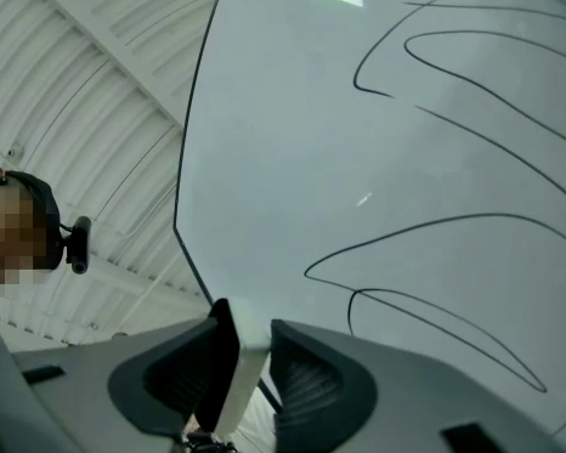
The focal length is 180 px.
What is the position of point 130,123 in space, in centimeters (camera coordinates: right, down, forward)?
(-113.5, -81.7, 98.6)

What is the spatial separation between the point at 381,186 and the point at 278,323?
101 mm

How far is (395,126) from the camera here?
9.7 centimetres

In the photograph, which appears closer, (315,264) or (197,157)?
(315,264)

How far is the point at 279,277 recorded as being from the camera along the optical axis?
0.173m

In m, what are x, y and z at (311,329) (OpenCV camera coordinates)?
(0.017, 0.054, 0.091)

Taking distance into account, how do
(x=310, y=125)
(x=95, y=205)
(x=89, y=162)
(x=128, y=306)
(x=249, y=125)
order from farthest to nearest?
(x=128, y=306) > (x=95, y=205) > (x=89, y=162) > (x=249, y=125) > (x=310, y=125)

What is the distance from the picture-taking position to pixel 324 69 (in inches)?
4.78

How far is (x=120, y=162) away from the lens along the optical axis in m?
1.061

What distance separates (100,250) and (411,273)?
82.72 inches

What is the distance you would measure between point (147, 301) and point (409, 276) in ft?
8.522

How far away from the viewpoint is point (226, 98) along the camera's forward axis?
229 mm

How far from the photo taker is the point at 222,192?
24.7 cm

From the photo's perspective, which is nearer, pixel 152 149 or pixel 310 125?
pixel 310 125

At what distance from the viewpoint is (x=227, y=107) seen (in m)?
0.228

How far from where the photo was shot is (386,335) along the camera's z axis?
0.346ft

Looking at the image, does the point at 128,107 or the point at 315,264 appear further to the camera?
the point at 128,107

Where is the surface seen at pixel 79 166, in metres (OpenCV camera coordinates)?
(-1.523, -0.471, 0.831)

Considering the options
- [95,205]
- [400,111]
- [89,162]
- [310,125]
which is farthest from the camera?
[95,205]

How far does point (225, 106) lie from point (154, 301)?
8.270ft

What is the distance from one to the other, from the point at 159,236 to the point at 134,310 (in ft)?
2.990

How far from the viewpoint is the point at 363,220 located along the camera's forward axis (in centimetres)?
11.7

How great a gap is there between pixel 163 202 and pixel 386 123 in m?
1.808
